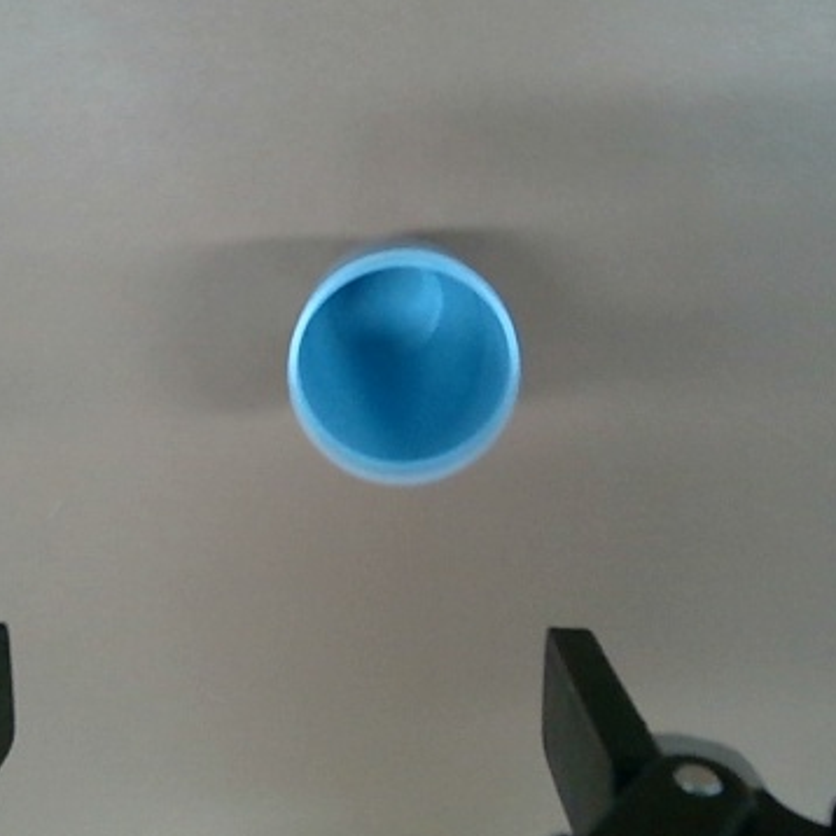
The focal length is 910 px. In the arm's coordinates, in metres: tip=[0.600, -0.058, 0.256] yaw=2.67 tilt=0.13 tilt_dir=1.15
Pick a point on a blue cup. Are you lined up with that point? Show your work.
Blue cup: at (402, 365)
Where the gripper would land: (307, 355)
Error right in the picture ≈ 0.042 m
Error up in the picture ≈ -0.001 m
Picture right, in the arm's axes = (cos(yaw), sin(yaw)) = (cos(2.67), sin(2.67)) = (-0.891, 0.454)
Picture up, in the arm's axes = (-sin(yaw), cos(yaw)) = (-0.454, -0.891)
Move = error right × picture right + error up × picture up = 0.042 × (-0.891, 0.454) + (-0.001) × (-0.454, -0.891) = (-0.037, 0.020) m
New position = tip + move = (0.600, -0.058) + (-0.037, 0.020) = (0.563, -0.038) m
Distance to move = √((-0.037)² + 0.020²) = 0.042 m
Lined up (within 0.02 m)? 0.042 ≥ 0.02, so no
